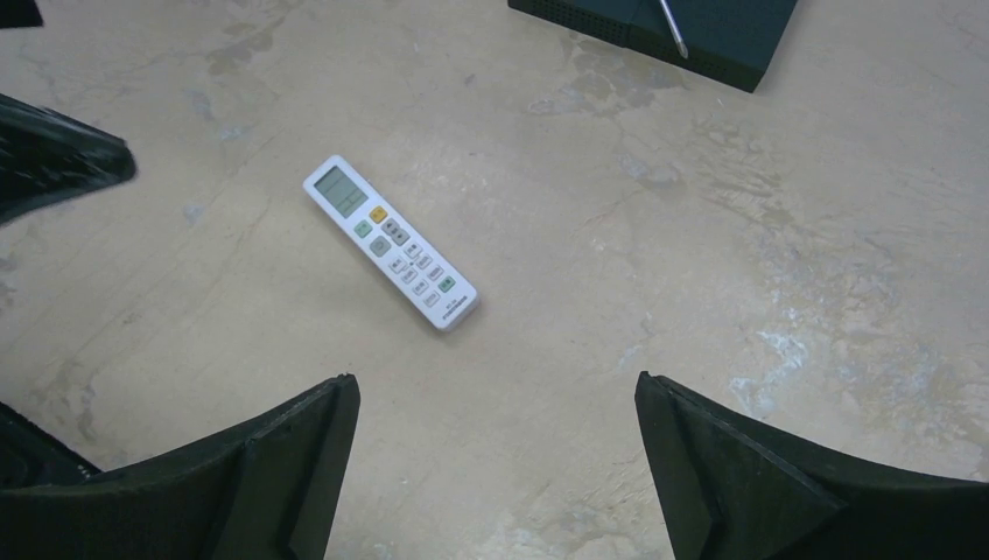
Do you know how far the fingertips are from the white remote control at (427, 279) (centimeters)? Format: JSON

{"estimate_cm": 19.2}

